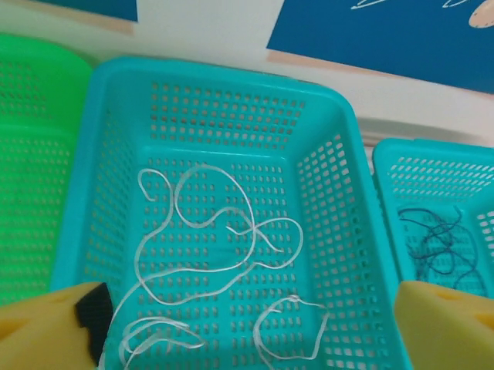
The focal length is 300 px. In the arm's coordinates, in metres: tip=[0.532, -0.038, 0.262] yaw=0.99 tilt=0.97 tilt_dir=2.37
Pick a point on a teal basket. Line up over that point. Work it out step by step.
Teal basket: at (283, 134)
Where the gripper would land: (188, 330)
Offset right in the image ≈ 0.091 m
Offset up in the image ≈ 0.213 m
Image right, in the arm's axes = (cos(yaw), sin(yaw)) = (cos(0.99), sin(0.99)) = (0.549, 0.836)
Image up, in the arm's axes = (-sin(yaw), cos(yaw)) = (-0.836, 0.549)
Move = offset right × image right + offset up × image up = 0.091 × (0.549, 0.836) + 0.213 × (-0.836, 0.549) = (-0.128, 0.193) m
New position = tip + move = (0.532, -0.038) + (-0.128, 0.193) = (0.404, 0.155) m
Length of the move = √((-0.128)² + 0.193²) = 0.232 m
Already lined up (within 0.02 m)? 0.232 ≥ 0.02, so no
